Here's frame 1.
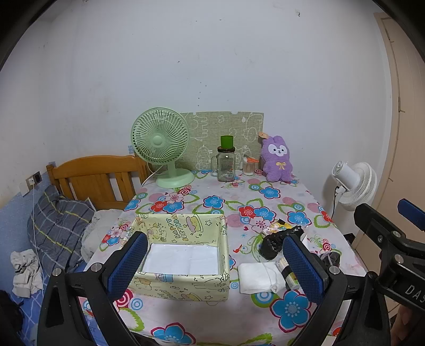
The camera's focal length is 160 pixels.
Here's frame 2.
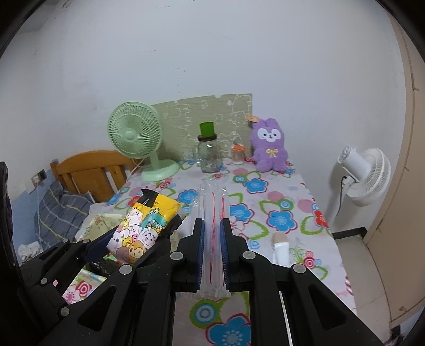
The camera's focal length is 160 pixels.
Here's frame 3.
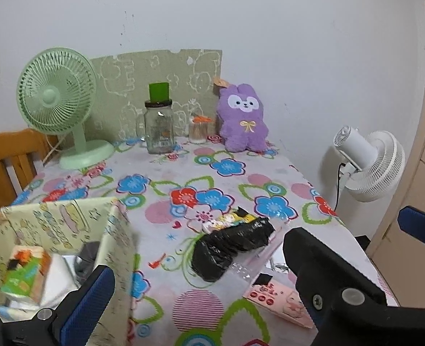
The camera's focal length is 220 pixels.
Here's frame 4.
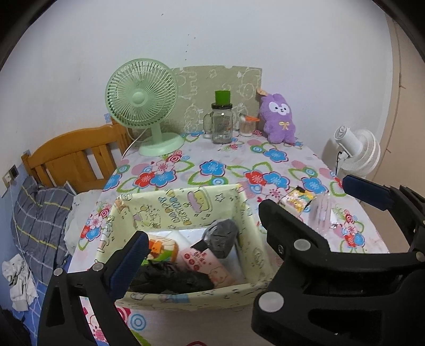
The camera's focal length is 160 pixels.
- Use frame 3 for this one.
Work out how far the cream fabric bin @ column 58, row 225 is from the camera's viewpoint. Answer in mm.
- The depth is 227 mm.
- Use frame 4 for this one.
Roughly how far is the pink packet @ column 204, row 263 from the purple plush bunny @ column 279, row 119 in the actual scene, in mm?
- Around 554 mm, point to point.
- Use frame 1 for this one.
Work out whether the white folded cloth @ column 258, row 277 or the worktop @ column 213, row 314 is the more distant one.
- The white folded cloth sits farther back.
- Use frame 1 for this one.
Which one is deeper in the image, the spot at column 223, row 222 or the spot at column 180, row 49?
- The spot at column 180, row 49 is farther.
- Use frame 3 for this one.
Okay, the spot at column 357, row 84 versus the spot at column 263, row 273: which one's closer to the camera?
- Pretty sure it's the spot at column 263, row 273.
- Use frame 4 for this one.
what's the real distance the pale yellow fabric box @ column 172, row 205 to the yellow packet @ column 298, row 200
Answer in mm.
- Around 247 mm, point to point.
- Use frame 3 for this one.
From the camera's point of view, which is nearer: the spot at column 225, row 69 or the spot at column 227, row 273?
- It looks like the spot at column 227, row 273 is nearer.
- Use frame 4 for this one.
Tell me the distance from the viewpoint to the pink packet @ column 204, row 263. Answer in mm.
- Approximately 211 mm.
